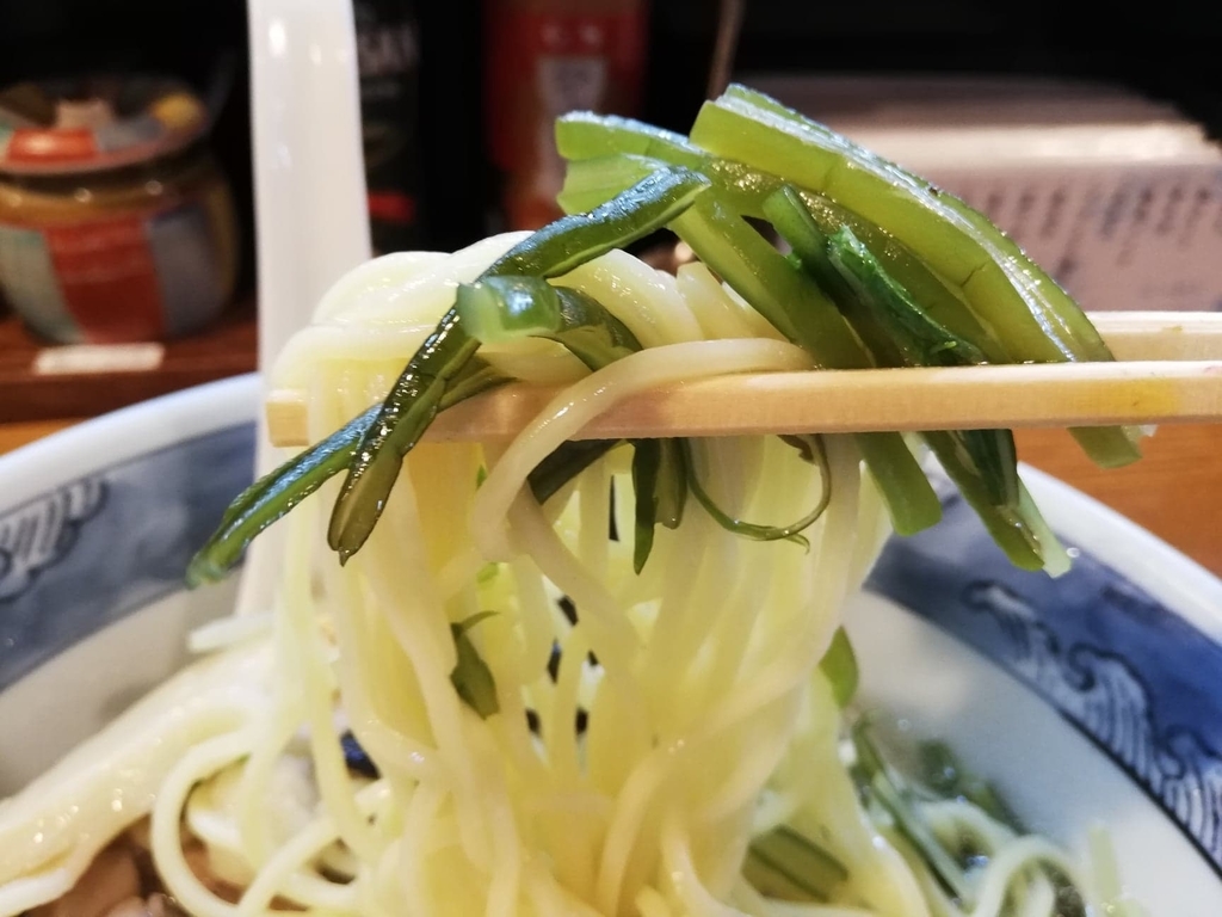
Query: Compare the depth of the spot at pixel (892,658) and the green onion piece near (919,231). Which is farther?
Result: the spot at pixel (892,658)
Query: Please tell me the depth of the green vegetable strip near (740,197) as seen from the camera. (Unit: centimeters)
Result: 13.8 centimeters
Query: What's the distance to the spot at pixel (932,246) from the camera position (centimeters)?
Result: 13.6 centimeters
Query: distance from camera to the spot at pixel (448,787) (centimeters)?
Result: 14.9 centimeters
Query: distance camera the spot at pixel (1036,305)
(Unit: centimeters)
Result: 13.6 centimeters
